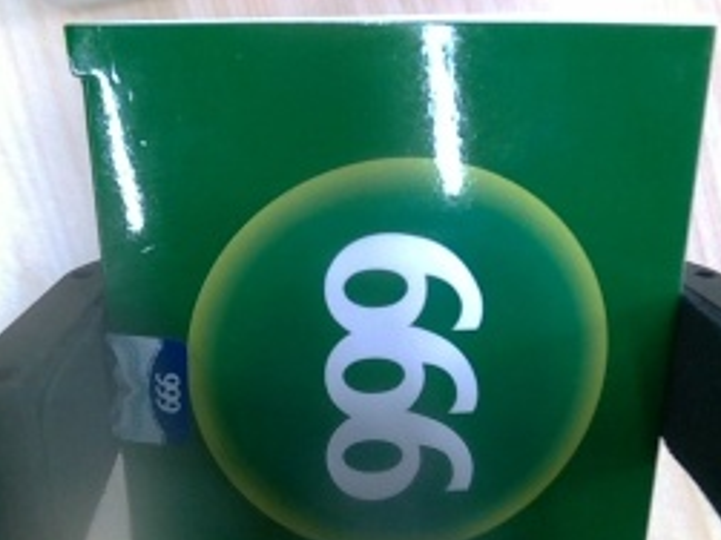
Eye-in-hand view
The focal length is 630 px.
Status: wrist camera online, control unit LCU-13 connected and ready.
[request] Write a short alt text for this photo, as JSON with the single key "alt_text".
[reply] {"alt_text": "A shiny green box with large pale digits printed sideways in a yellow-edged circle, between two dark gripper fingers."}
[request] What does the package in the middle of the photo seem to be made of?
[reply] It seems to be made of glossy printed cardboard.
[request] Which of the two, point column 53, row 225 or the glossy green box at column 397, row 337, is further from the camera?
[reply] point column 53, row 225
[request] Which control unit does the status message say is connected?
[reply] The connected control unit is LCU-13.
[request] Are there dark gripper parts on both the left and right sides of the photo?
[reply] Yes, on both sides.
